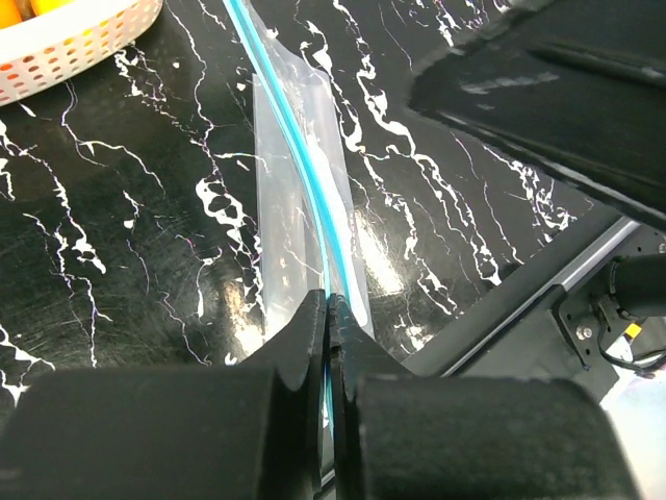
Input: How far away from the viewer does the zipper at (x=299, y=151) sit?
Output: About 0.15 metres
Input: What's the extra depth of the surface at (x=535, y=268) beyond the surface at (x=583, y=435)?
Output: About 0.37 metres
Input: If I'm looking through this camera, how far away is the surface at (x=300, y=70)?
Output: About 0.34 metres
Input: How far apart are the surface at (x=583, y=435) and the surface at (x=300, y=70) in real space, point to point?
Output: About 0.35 metres
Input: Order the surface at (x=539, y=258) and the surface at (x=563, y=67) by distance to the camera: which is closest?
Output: The surface at (x=563, y=67)
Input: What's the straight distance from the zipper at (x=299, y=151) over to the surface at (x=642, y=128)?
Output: About 0.10 metres
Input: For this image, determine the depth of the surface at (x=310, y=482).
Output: About 0.07 metres
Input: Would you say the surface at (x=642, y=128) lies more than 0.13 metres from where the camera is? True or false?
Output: False
